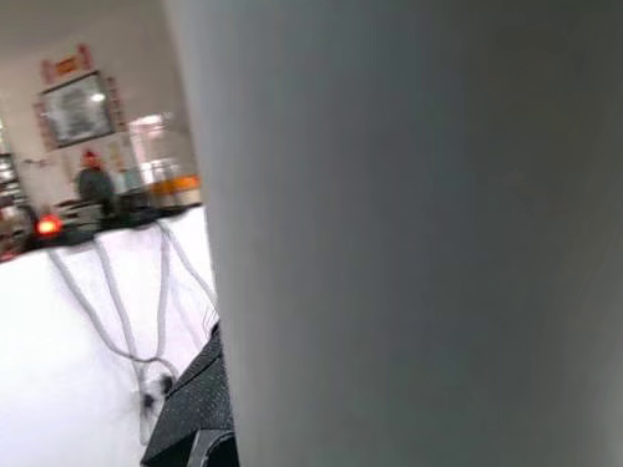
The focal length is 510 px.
**Question:** What distance is the point at (560, 262) from the camera at? Measure in mm.
**Answer:** 43mm

**Question:** If I'm looking through this camera, how far away is the point at (349, 204)? Measure in mm.
**Answer:** 44mm

**Question:** distance camera the point at (423, 123)
Measure in mm.
**Answer:** 41mm

**Question:** Could you tell me how far apart the point at (423, 123) and the point at (560, 262) really are? Measure in mm.
**Answer:** 17mm

